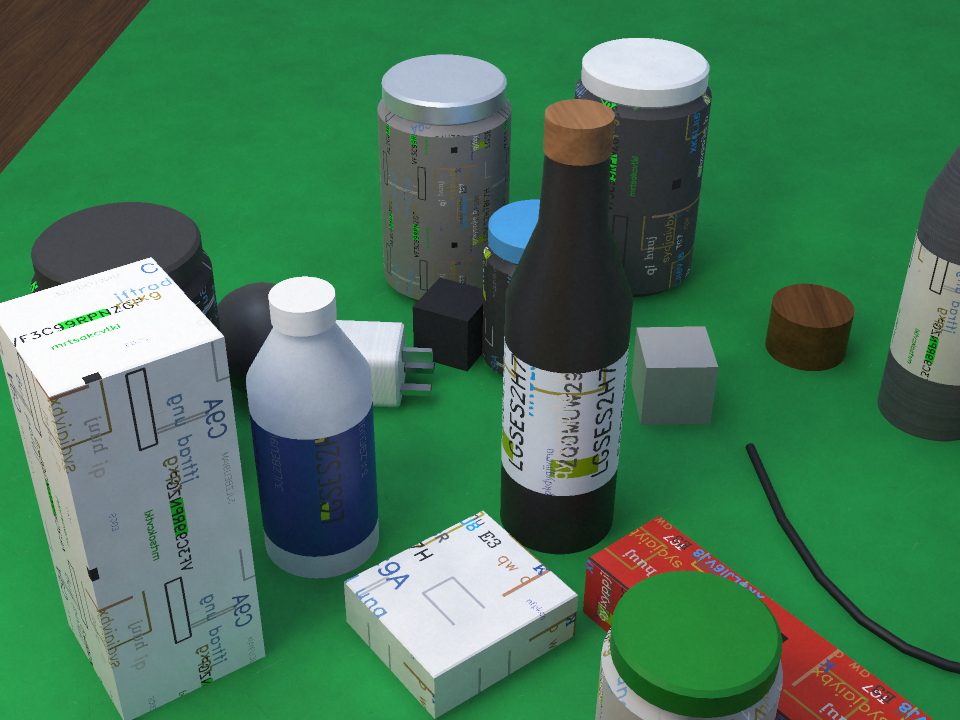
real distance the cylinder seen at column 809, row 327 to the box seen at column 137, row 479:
43.3 centimeters
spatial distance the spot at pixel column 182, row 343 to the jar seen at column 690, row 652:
22.6 centimeters
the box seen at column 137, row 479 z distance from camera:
51.3 centimeters
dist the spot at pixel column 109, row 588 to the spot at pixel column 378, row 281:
38.4 centimeters
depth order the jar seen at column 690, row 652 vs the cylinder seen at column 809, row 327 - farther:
the cylinder
